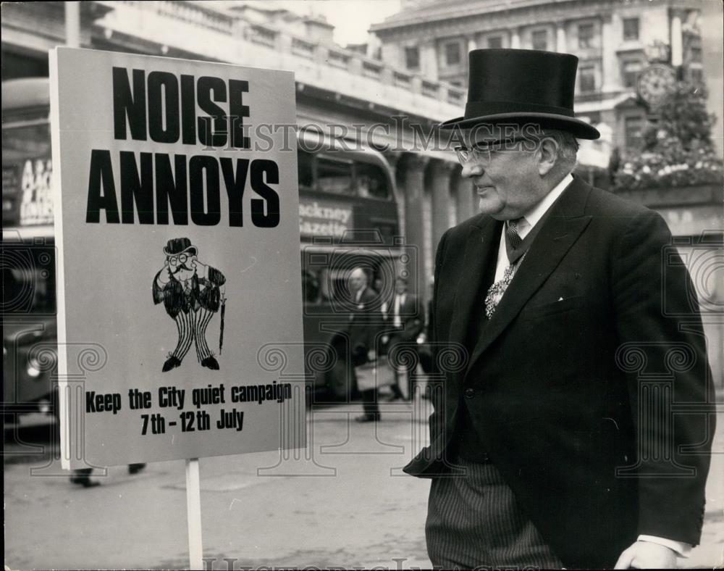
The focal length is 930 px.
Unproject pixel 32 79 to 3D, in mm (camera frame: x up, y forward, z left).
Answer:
(2363, 10719, 3775)

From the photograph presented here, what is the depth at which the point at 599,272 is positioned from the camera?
7.80 feet

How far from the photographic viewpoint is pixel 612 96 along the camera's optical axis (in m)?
9.80

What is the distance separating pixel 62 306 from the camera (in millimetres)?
2857

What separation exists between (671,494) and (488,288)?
0.75 meters

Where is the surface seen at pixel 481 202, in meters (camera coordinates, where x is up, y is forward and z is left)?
(0.23, 2.55, -0.33)

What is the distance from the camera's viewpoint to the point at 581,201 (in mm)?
2502

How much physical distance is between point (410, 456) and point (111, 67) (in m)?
6.32

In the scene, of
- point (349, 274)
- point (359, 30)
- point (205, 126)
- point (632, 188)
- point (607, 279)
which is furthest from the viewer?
point (349, 274)

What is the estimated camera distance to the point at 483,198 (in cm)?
256

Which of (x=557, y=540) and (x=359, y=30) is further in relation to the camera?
(x=359, y=30)

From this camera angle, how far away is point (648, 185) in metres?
9.98

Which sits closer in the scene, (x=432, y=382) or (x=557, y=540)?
(x=557, y=540)

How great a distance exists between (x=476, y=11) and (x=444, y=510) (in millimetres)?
5352

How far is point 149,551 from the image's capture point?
5727 mm

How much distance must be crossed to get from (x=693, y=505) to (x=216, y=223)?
171cm

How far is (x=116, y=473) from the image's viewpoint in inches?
328

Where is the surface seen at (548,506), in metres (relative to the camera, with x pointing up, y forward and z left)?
(-0.57, 2.43, -0.48)

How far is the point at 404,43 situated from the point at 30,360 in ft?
18.9

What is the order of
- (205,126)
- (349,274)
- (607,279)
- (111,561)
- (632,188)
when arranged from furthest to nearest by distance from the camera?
(349,274) > (632,188) > (111,561) > (205,126) > (607,279)

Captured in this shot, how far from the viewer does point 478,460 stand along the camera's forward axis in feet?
8.29

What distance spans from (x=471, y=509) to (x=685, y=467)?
0.57 meters

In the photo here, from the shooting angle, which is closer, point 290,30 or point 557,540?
point 557,540
